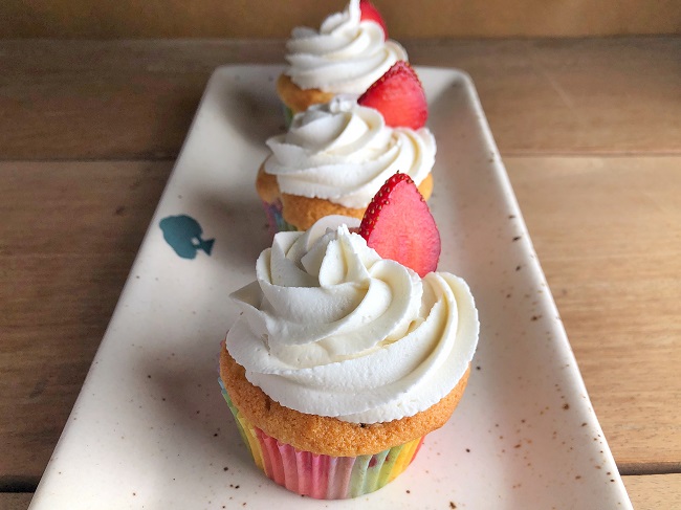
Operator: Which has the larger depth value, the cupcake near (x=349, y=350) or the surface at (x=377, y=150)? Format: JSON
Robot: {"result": "surface at (x=377, y=150)"}
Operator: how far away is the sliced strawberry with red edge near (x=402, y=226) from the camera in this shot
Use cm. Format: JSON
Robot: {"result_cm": 28.3}
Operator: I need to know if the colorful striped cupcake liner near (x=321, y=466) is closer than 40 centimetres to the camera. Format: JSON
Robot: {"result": true}
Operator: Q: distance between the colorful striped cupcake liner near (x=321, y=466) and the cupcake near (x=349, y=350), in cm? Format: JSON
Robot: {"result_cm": 3.7}
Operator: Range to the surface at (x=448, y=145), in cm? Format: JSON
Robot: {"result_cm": 39.9}
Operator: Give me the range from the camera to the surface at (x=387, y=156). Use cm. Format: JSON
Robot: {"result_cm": 34.0}
